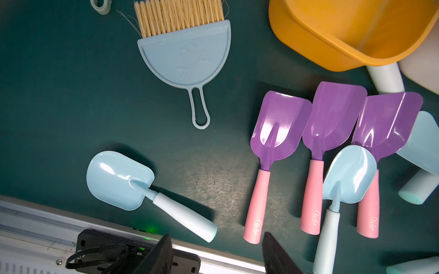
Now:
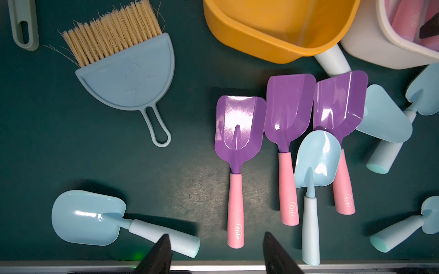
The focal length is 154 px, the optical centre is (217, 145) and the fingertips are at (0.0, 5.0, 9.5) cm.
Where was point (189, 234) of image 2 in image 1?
[207, 219]
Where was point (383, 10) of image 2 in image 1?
out of view
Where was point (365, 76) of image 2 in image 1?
[420, 99]
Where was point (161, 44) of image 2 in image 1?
[221, 30]
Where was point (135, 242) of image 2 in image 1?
[154, 214]
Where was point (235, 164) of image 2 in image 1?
[266, 161]
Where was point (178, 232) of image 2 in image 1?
[198, 214]
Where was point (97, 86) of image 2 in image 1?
[153, 58]
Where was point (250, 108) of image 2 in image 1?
[294, 108]
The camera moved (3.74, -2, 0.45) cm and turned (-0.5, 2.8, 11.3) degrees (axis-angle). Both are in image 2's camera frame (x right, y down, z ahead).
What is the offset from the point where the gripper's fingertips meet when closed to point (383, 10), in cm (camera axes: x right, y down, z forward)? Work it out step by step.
In image 1: out of view, so can't triangulate
Depth by eye ≈ 15.3 cm
Right of the camera ≈ 16.5 cm
Down from the camera ≈ -12.6 cm
Offset = (right, down, depth) - fingertips = (16.5, -12.6, 15.3) - (0.0, 5.0, 9.5) = (16.5, -17.6, 5.8) cm
Between the fingers? no
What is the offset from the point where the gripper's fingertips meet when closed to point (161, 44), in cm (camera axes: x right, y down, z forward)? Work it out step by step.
In image 1: (221, 30)
Lens distortion: small
With the camera's turn undone = (221, 30) rotated by (0.5, -2.8, -11.3) degrees = (191, 30)
Disparity in x = 191 - 161 = 30 px
Pixels from centre = 191 - 217 = -26 px
Depth = (focal length · move right - pixels from centre · move ahead) / disparity = (154 · 3.74 - (-26) · 0.45) / 30 = (575.96 - (-11.7)) / 30 = 587.66 / 30 = 19.6 cm
Right of the camera ≈ -7.1 cm
Down from the camera ≈ -12.1 cm
Offset = (right, down, depth) - fingertips = (-7.1, -12.1, 19.6) - (0.0, 5.0, 9.5) = (-7.1, -17.1, 10.1) cm
Between the fingers? no
